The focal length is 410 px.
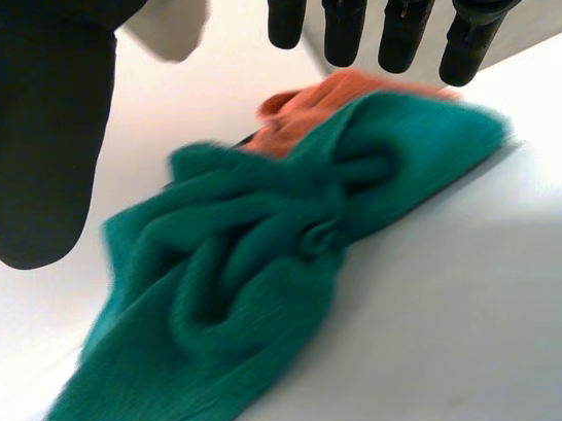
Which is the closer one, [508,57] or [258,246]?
[258,246]

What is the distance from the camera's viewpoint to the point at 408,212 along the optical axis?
26.3cm

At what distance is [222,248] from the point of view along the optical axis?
9.34 inches

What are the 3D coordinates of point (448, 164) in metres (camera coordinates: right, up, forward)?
(0.105, 0.029, 0.257)

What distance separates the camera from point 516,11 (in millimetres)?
579

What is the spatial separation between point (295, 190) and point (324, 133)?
0.162 feet

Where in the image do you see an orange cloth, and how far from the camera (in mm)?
(322, 106), 396 mm

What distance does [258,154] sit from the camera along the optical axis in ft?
0.873

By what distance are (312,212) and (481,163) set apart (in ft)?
0.374

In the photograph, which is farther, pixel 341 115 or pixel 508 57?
pixel 508 57

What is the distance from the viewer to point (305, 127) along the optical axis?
375 millimetres

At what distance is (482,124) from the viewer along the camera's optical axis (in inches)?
10.22

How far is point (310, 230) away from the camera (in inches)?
9.87

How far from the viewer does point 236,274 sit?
229 mm

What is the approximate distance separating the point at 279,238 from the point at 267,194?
0.032m

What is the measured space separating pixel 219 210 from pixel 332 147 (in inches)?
3.49

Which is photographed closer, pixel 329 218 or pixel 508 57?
pixel 329 218

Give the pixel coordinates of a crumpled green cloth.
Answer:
(251, 275)

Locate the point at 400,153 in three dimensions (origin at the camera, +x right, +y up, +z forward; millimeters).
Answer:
(77, 37, 265)
